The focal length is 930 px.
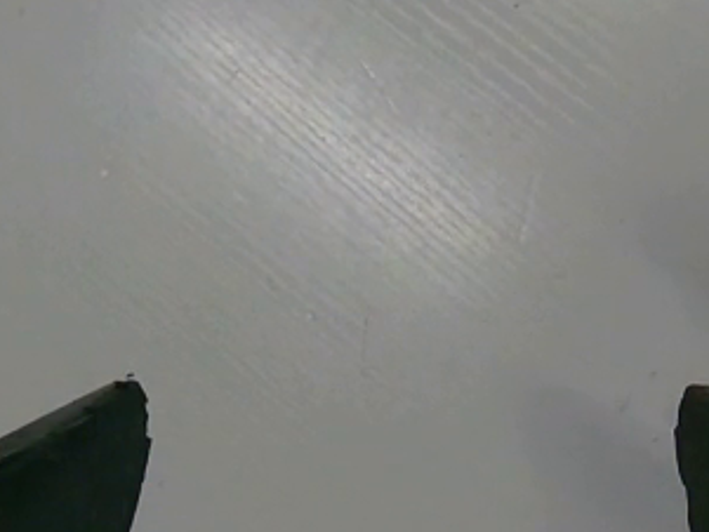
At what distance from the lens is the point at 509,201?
0.816 feet

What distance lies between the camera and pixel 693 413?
137 millimetres

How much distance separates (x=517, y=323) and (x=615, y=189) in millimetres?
46

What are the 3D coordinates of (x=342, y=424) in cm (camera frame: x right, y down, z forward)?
(-0.3, 4.9, 28.6)

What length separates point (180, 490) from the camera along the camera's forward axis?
0.32 meters

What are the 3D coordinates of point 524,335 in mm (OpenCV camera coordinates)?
(47, 19, 253)

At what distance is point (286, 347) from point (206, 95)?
0.266ft

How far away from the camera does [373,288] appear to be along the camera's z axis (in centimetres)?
27.3

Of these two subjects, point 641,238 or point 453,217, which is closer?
point 641,238

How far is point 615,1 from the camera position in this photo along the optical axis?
0.23 m

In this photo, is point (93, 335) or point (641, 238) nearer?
point (641, 238)

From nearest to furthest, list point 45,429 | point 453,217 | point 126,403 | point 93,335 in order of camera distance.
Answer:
point 45,429
point 126,403
point 453,217
point 93,335

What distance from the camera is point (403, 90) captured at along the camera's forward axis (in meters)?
0.26

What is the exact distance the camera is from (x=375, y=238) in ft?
0.89

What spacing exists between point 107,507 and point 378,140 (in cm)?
15.2

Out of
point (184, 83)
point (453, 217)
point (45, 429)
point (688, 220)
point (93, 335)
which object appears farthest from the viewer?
point (93, 335)

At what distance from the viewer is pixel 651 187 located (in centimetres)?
23.0

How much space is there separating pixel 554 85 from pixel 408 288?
71 mm

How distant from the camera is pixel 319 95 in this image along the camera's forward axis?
0.27 meters

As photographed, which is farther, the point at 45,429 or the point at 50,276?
the point at 50,276

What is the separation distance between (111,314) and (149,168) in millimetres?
54

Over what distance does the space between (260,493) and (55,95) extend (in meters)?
0.15

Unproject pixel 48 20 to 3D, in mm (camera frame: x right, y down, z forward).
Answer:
(-99, -80, 314)
